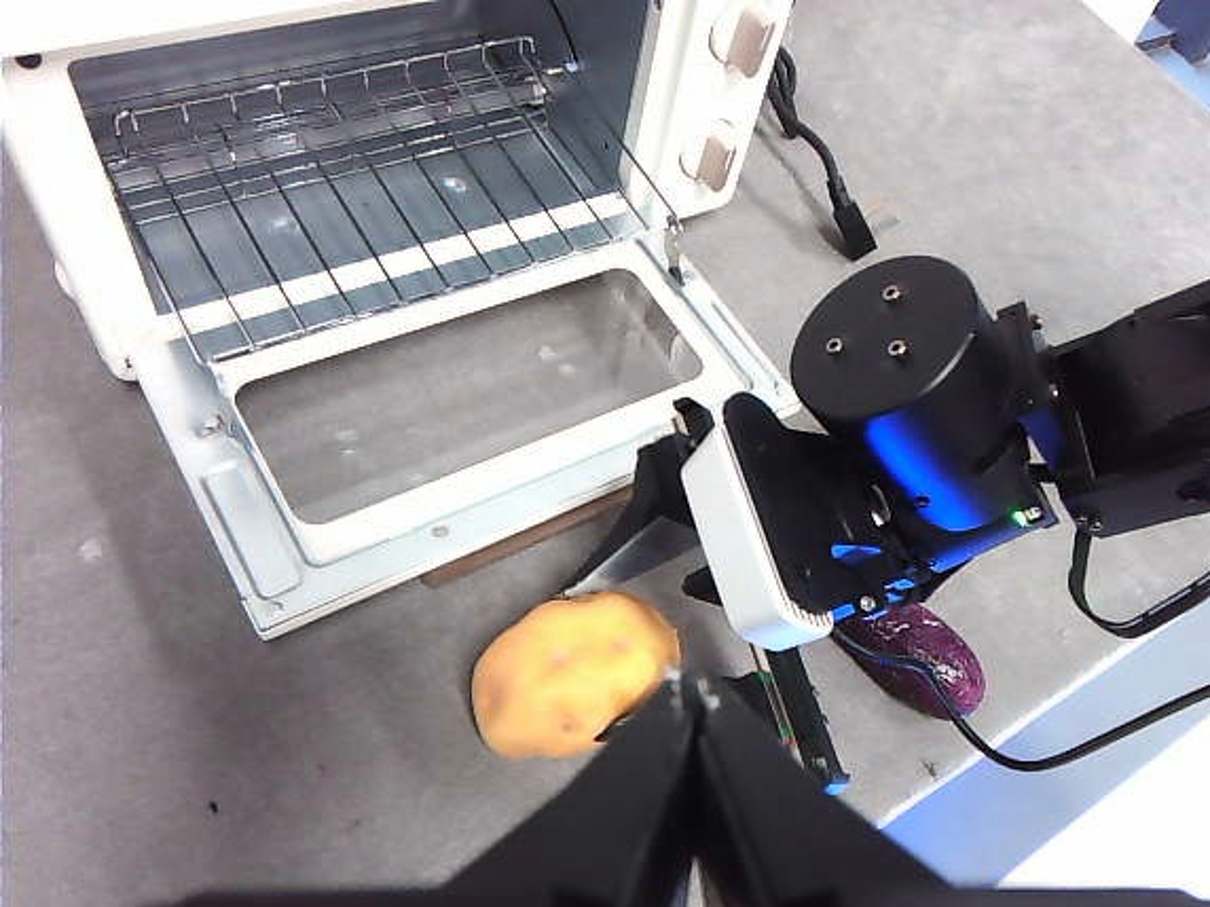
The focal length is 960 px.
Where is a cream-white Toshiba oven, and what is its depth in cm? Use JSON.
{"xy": [584, 125], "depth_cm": 56.5}
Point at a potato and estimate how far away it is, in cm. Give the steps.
Location: (580, 660)
Edges: (492, 746), (640, 598)
Size in pixels = √((640 − 492)² + (746 − 598)²) = 209 px
Actual size ≈ 9.0 cm
Depth = focal length × actual size / size in pixels = 960 × 9.0 / 209 = 41.3 cm
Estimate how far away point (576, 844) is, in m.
0.09
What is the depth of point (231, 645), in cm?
43.2
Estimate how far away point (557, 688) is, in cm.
40.1
